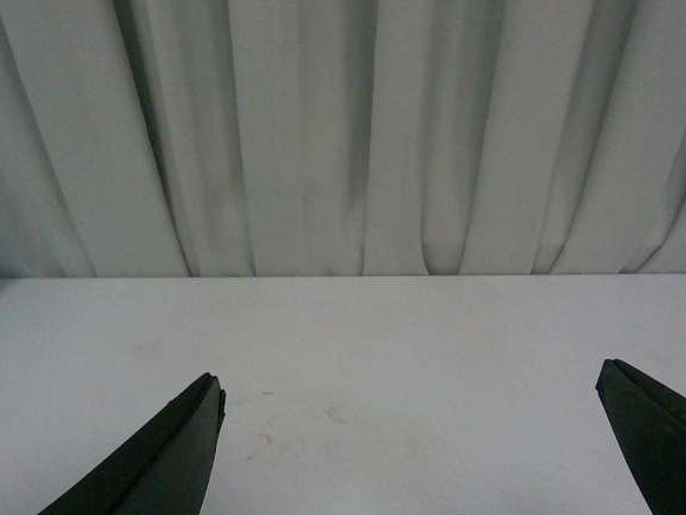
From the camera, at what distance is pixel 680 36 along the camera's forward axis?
40.0 cm

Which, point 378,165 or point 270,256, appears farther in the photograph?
point 270,256

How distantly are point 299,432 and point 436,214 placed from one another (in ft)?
0.90

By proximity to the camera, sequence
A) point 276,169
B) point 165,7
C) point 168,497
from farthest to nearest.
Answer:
point 276,169
point 165,7
point 168,497

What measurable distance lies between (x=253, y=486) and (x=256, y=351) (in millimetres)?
162

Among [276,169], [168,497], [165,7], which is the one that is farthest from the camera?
[276,169]

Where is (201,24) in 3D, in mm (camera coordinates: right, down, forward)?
(-129, -213, 435)

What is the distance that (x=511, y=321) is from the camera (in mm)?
534

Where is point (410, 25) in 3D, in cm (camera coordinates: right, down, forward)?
(5.7, -19.6, 40.0)

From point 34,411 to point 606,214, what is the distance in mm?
612

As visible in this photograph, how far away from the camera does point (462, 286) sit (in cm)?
59.9

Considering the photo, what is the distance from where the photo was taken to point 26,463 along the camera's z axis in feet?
1.27

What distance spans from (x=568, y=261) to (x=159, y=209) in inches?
19.02

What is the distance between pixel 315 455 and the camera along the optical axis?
0.38m

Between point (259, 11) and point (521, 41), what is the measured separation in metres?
0.23

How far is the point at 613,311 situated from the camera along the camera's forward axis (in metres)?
0.55

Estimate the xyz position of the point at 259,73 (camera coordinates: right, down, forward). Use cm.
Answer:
(-7.7, -16.8, 43.6)

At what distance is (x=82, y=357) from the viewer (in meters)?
0.50

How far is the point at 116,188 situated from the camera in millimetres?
516

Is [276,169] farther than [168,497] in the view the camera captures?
Yes

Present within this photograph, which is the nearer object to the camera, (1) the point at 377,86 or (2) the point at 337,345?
(1) the point at 377,86

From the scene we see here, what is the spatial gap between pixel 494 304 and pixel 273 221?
0.28 meters

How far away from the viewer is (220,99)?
47.3 centimetres
